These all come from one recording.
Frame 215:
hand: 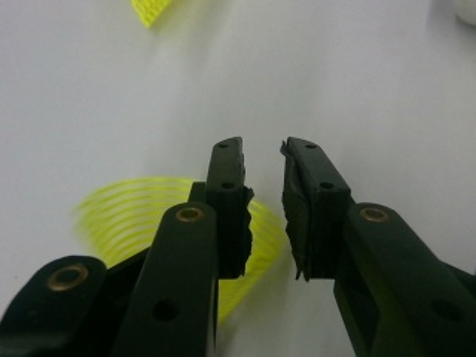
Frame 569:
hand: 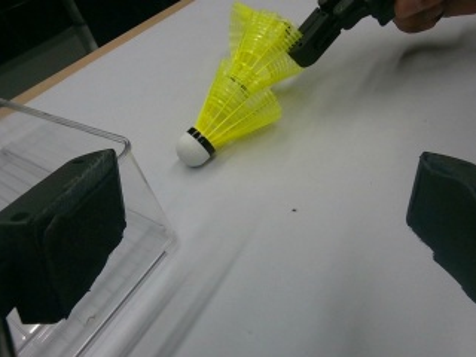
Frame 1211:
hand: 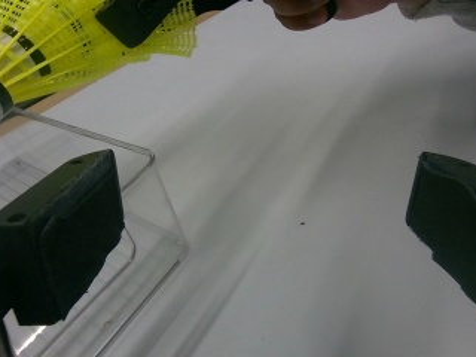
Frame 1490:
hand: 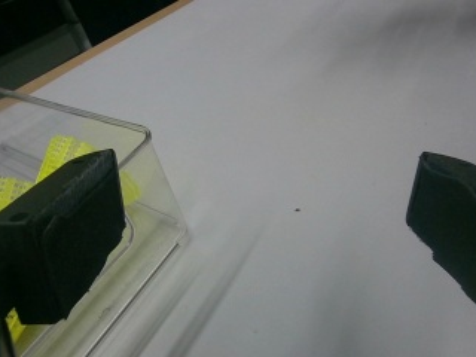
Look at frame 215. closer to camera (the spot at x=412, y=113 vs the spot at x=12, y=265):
The spot at x=412, y=113.
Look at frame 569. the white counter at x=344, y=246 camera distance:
18.0 cm.
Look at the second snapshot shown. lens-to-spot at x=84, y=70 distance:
45.8 cm.
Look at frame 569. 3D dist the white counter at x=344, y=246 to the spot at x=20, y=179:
27.7 cm.
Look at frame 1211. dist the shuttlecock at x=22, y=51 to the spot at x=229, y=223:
15.0 cm.
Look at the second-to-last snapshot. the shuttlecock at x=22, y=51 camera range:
14.3 cm.
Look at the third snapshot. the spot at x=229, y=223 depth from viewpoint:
22.6 cm.
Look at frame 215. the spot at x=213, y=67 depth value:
15.7 cm.
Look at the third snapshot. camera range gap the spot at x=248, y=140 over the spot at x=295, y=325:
13.2 cm.
